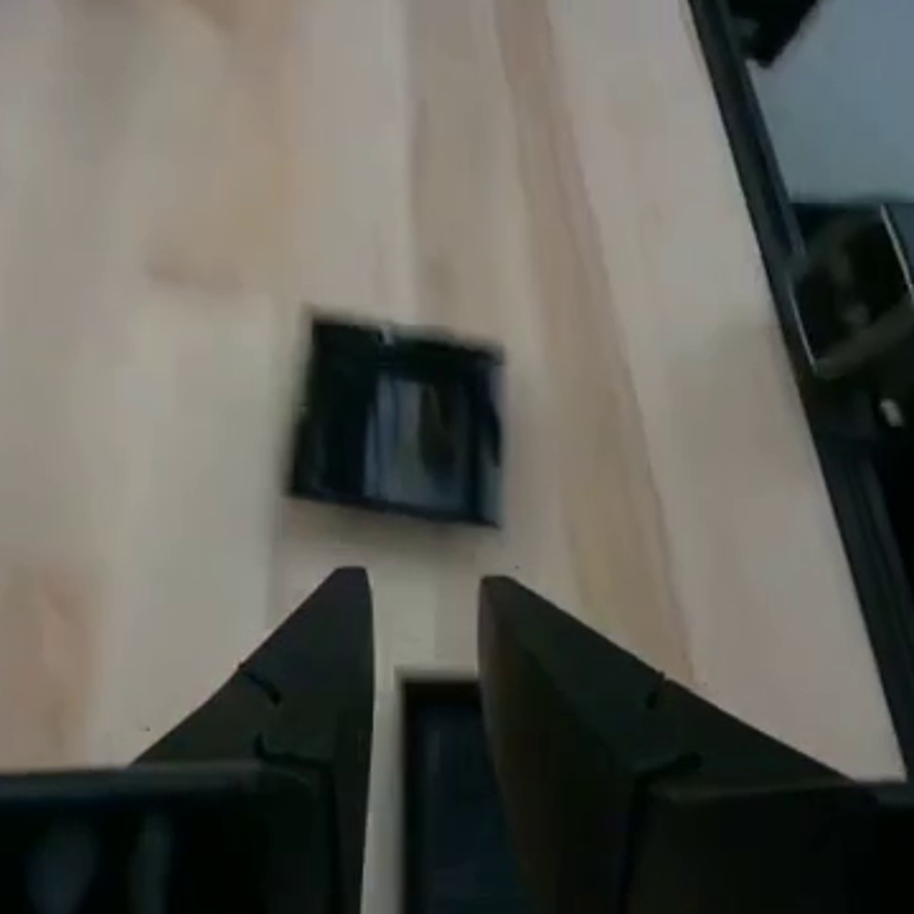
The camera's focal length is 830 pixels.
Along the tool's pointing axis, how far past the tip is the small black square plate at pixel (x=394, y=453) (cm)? Estimated 12.3 centimetres.
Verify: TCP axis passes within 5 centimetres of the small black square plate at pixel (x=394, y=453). yes
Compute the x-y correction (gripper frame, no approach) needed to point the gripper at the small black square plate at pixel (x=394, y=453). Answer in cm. It's 0.1 centimetres left and 2.1 centimetres down.
